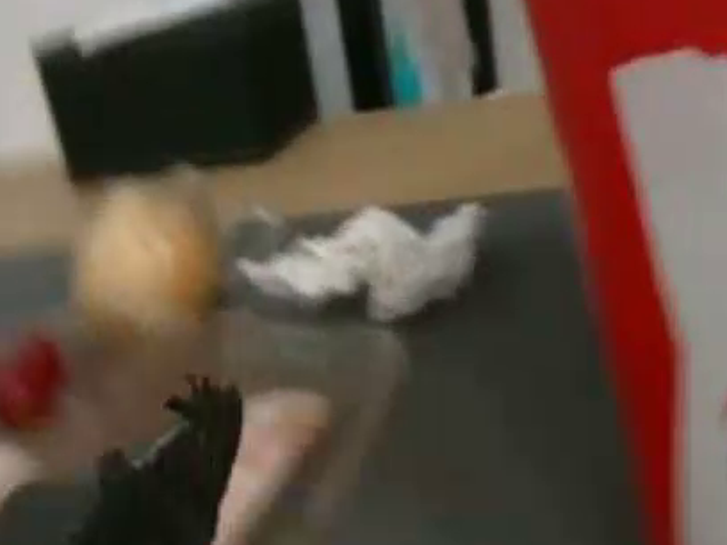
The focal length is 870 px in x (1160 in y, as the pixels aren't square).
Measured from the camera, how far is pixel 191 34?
0.77 meters

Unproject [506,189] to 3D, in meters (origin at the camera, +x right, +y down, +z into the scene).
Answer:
(0.102, -0.044, 0.611)

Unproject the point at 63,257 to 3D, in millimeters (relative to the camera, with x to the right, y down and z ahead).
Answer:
(-211, -6, 682)

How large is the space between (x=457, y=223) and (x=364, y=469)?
0.600 ft

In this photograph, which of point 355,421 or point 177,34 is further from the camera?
point 177,34

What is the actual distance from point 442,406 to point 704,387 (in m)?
0.21

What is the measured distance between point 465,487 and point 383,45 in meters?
0.73

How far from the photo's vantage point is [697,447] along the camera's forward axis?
181mm

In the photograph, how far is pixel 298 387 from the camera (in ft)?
1.38

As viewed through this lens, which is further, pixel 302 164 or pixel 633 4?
pixel 302 164

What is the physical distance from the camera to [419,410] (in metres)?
0.38

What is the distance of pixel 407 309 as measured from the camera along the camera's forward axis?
46.0 centimetres

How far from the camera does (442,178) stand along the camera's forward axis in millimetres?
665

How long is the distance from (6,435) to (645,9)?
34.8 centimetres

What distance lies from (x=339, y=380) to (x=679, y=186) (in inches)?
10.44

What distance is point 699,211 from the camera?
0.17 metres

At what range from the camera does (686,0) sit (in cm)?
16.3

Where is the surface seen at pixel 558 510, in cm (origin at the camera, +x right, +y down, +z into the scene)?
(6.9, 6.3, 29.9)

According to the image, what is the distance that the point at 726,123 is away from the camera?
156 millimetres

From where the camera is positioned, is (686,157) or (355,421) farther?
(355,421)

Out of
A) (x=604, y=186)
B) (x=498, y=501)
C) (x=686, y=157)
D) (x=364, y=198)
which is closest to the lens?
(x=686, y=157)

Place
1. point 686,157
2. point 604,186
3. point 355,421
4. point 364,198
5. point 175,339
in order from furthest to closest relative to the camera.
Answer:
point 364,198 > point 175,339 > point 355,421 > point 604,186 > point 686,157

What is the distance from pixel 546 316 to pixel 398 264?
0.299 feet
